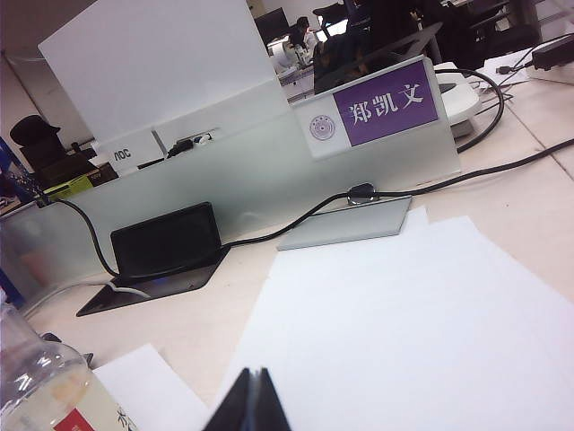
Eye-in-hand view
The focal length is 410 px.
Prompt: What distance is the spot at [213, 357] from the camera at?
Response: ~42.6 cm.

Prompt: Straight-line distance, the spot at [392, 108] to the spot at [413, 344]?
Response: ~32.6 cm.

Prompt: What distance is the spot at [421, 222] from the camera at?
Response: ~49.5 cm.

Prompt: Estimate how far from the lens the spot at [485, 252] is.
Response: ~39.6 cm.

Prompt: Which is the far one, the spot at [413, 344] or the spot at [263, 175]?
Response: The spot at [263, 175].

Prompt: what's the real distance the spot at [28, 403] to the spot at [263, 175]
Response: ~45.2 cm.

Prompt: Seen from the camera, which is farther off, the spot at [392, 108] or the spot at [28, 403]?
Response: The spot at [392, 108].

